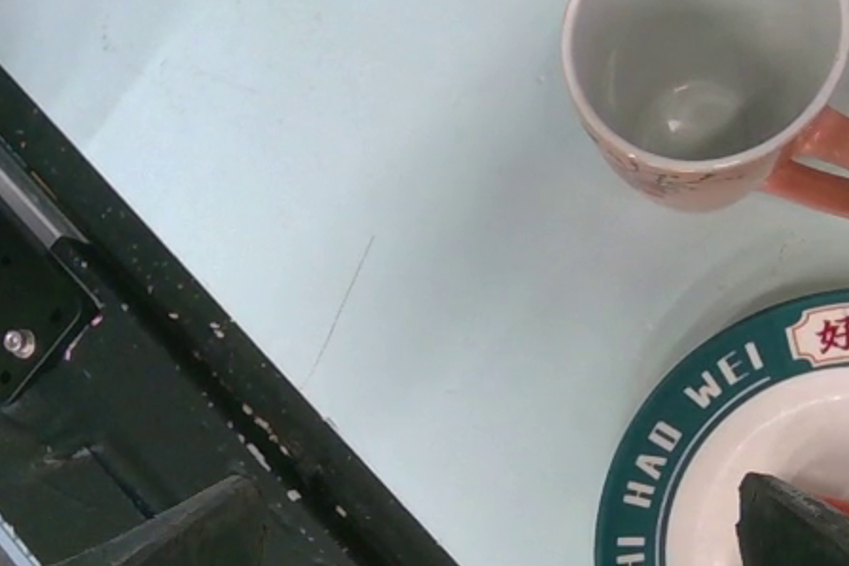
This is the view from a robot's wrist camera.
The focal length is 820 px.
Prompt: Which direction, right or left, takes the gripper farther from the pink-handled mug at <705, 55>?
Response: left

Prompt: In the displayed image, does the green-rimmed plate at <639, 510> lie down or up relative to the pink-handled mug at <705, 55>?
Response: down

Prompt: gripper close to the green-rimmed plate at <639, 510>: should it move right or left to back off?
Response: left

Prompt: Would a 6.3 cm advance along the gripper axis move the fingertips beyond the level of the green-rimmed plate at <639, 510>?
Response: No

